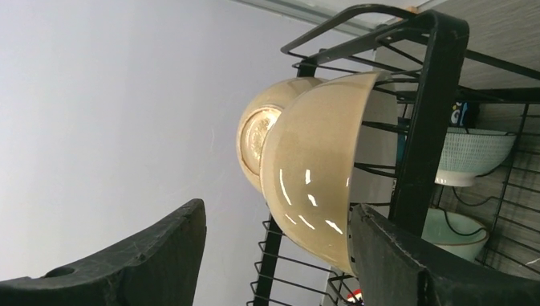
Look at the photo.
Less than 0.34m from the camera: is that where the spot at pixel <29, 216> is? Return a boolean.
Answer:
false
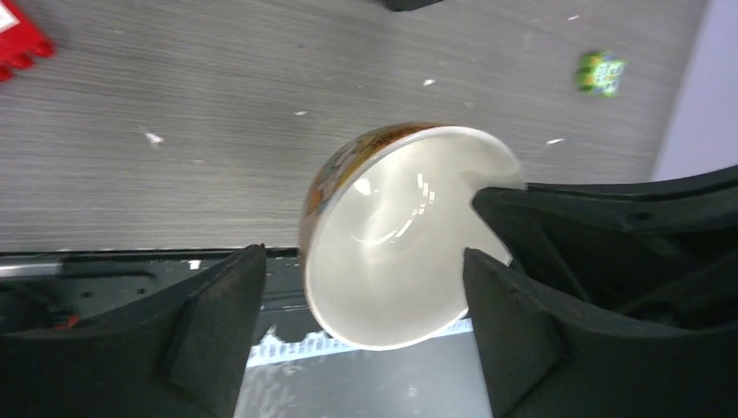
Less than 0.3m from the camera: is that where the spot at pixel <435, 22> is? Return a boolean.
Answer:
false
